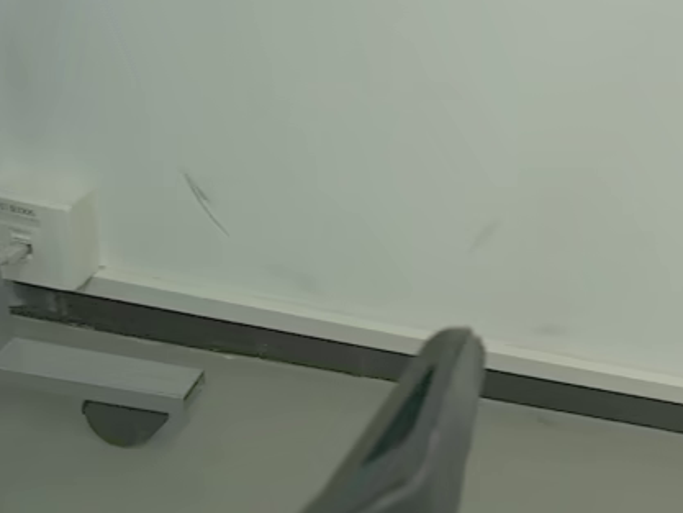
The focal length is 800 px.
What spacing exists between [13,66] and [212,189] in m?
0.190

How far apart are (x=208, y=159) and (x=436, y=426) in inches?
29.32

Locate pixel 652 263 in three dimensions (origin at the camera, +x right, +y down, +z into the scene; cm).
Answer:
(28.9, 0.4, 72.5)

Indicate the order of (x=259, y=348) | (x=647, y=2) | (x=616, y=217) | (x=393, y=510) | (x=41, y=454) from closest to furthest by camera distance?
(x=393, y=510), (x=647, y=2), (x=616, y=217), (x=41, y=454), (x=259, y=348)

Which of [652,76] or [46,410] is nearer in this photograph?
[652,76]

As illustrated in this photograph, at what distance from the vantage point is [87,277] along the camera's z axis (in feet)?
2.953

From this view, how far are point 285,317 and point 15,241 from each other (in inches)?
9.57

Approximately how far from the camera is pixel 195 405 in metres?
0.851

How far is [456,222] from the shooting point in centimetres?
76.9

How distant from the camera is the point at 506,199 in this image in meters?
0.741

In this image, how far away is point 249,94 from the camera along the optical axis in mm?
772

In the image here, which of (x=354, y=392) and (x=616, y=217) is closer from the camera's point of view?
(x=616, y=217)

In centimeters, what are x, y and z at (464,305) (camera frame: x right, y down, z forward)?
(12.0, 4.8, 81.0)

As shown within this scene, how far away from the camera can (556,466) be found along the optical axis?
0.768 m

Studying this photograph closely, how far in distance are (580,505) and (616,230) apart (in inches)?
10.46

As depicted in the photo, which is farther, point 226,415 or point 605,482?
point 226,415

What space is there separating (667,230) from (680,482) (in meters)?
0.262

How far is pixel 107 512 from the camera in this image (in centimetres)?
74.1

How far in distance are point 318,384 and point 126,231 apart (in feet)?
0.766

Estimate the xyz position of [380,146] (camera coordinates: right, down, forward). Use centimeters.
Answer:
(3.7, -9.9, 75.5)

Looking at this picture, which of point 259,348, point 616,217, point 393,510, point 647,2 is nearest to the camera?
point 393,510

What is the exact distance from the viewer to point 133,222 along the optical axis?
34.54 inches

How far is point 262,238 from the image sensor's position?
843 mm
